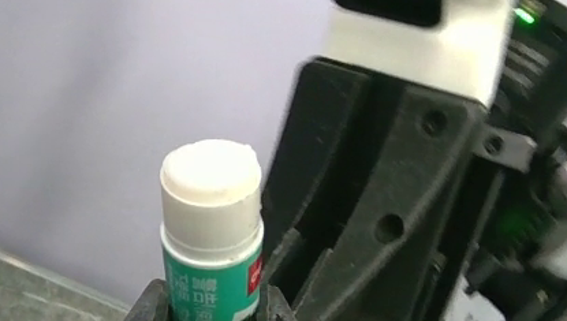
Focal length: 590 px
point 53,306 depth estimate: 71.4 centimeters
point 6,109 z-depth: 72.2 centimeters
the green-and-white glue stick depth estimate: 10.2 centimeters
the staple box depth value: no staple box in view
